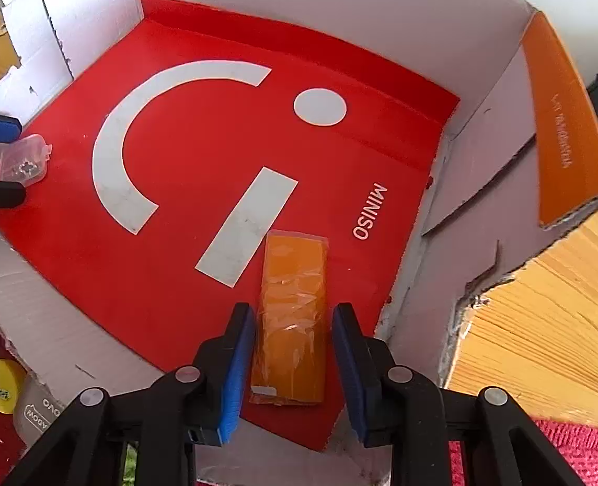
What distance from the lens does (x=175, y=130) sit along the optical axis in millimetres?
183

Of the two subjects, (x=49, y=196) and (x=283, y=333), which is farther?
(x=49, y=196)

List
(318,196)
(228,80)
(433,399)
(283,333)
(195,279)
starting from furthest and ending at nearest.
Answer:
(228,80), (318,196), (195,279), (283,333), (433,399)

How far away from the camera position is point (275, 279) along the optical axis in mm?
124

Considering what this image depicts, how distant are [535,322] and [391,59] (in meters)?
0.21

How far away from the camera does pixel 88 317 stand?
134mm

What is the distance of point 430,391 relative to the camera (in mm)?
68

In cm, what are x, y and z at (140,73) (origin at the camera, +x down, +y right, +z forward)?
(-13.2, -12.3, 20.5)

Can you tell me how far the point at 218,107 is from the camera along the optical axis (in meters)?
0.19

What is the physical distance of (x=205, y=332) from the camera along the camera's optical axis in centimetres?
13.7

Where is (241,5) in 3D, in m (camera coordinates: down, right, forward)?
(-0.189, -0.045, 0.204)

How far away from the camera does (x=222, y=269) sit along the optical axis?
5.92 inches

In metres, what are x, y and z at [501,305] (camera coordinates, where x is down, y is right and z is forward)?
(0.043, 0.135, 0.182)

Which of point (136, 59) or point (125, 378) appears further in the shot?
point (136, 59)

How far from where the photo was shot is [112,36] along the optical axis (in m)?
0.21

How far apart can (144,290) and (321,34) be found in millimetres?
206

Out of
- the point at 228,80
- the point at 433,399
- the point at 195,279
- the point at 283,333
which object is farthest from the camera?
the point at 228,80

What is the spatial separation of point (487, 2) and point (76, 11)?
293mm

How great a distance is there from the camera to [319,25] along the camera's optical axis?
0.649ft

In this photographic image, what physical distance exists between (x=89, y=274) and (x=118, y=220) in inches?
1.31

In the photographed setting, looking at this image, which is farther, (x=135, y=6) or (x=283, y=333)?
(x=135, y=6)

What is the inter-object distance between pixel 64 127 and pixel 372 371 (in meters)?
0.24

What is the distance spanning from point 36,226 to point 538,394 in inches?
13.51
